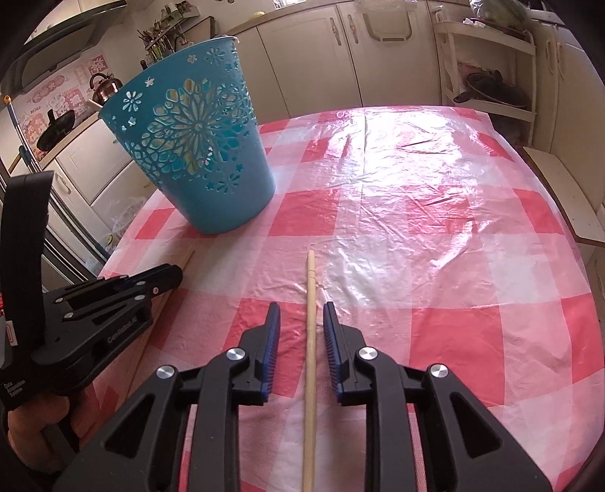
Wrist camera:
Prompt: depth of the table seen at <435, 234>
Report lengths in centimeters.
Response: about 14.3 centimeters

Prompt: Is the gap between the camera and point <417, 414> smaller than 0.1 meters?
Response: yes

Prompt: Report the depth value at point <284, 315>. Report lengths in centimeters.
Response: about 14.0 centimeters

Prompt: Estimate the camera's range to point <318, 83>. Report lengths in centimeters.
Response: about 85.4 centimeters

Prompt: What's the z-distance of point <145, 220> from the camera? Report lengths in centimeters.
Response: about 28.7 centimeters

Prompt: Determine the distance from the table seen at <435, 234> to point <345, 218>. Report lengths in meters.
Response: about 0.070 meters

